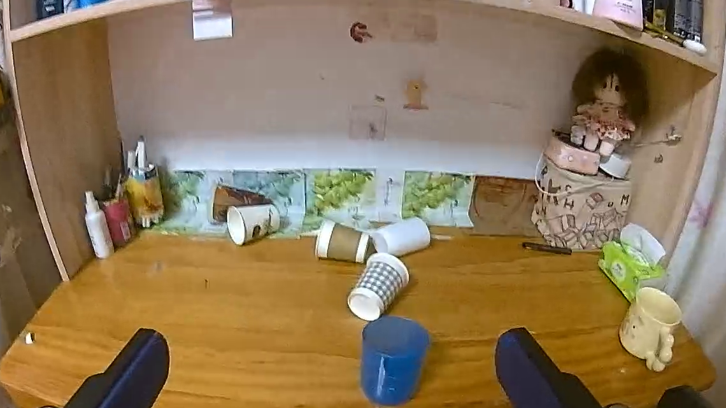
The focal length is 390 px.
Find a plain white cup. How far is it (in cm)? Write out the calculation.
Pixel: (409, 235)
Endpoints: (374, 246), (429, 229)
Size in pixels = sqrt((429 - 374)^2 + (246 - 229)^2) = 58 px
Real size ≈ 10.4 cm
Distance = focal length * real size / size in pixels = 390 * 10.4 / 58 = 69.9 cm
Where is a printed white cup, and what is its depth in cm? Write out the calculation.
Pixel: (384, 278)
Endpoints: (353, 313), (398, 259)
Size in pixels = sqrt((398 - 353)^2 + (313 - 259)^2) = 70 px
Real size ≈ 10.3 cm
Distance = focal length * real size / size in pixels = 390 * 10.3 / 70 = 57.4 cm
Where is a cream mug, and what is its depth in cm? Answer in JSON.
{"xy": [639, 341], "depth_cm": 42.6}
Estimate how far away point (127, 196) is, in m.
0.735
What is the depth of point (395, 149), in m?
0.781
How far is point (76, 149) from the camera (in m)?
0.622
